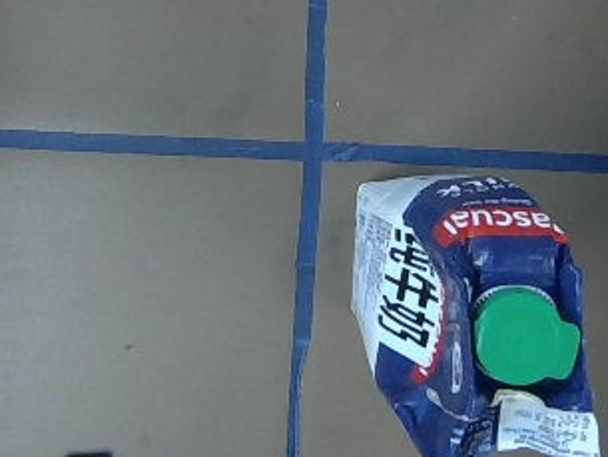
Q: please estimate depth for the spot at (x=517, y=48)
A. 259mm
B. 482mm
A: B
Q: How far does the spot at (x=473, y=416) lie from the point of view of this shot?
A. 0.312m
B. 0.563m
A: A
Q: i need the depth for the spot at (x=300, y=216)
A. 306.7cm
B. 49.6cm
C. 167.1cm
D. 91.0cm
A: B
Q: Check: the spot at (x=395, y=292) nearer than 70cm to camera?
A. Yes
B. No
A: A
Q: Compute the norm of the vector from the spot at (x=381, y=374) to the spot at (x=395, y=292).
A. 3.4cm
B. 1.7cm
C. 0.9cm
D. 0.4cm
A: A
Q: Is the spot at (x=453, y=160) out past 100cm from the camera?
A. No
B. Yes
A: A
